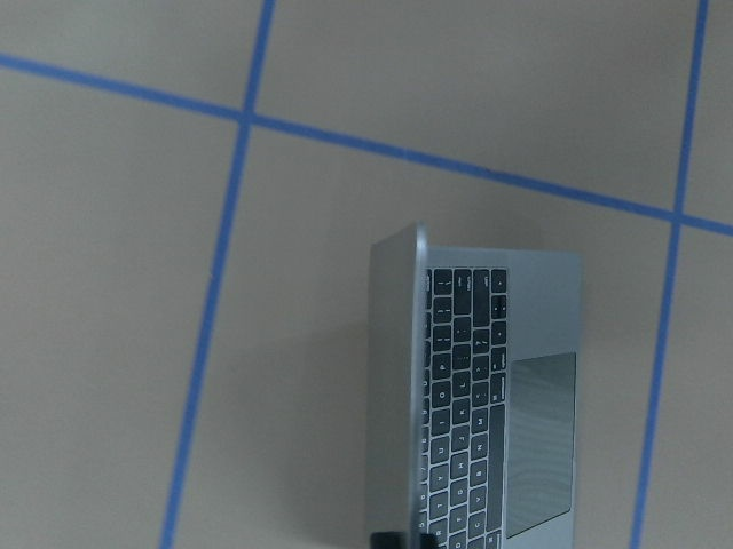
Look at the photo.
closer one (the spot at [144, 217], the spot at [678, 48]): spot at [144, 217]
camera-to-spot at [289, 196] distance (m): 0.44
distance camera to the spot at [25, 153] (m): 0.41
the spot at [207, 231] camera range (m): 0.43
measured depth of the spot at [275, 512] (m): 0.43
straight-line distance the spot at [678, 48] to the spot at [275, 512] (m): 0.55
the spot at [513, 484] distance from lens (m): 0.42
